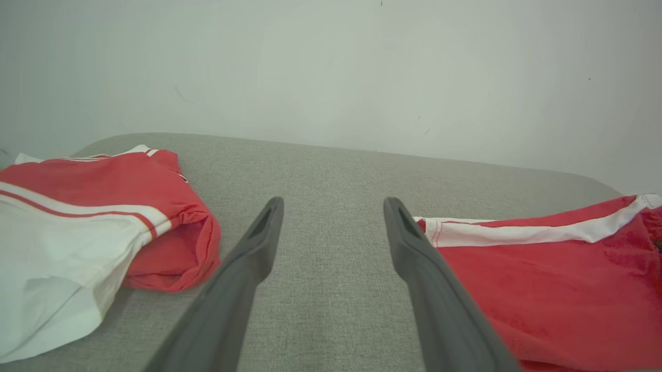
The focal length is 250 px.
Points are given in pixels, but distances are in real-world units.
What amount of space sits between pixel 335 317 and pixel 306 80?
46.4cm

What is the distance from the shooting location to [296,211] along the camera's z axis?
0.26 metres

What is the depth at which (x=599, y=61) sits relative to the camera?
1.809ft

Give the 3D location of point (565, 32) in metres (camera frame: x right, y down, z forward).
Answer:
(0.511, -0.315, 0.513)

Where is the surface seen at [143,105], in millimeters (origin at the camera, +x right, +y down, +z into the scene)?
(-393, -154, 523)

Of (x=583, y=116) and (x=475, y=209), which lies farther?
(x=583, y=116)

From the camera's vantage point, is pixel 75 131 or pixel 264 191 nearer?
pixel 264 191

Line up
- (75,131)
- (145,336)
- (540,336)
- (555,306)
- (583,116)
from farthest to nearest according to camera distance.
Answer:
(583,116) > (75,131) > (555,306) > (540,336) > (145,336)

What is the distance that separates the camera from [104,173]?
224 millimetres

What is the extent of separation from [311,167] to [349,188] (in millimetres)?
66

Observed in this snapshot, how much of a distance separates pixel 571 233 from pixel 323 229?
0.913ft

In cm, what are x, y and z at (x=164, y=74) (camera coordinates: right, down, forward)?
(-33.0, -20.8, 49.7)

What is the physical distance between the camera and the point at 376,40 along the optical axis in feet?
1.63

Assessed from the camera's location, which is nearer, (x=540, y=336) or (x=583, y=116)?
(x=540, y=336)

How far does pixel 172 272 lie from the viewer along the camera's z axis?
17.1cm

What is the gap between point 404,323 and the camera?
18.4 centimetres

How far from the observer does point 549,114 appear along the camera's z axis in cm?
61.4

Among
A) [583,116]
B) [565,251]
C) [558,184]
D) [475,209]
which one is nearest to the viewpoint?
[565,251]

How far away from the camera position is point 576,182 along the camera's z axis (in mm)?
495

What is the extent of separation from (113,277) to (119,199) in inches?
2.99

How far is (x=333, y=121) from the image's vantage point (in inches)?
22.68

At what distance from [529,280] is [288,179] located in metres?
0.27

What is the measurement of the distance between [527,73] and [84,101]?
38.16 inches
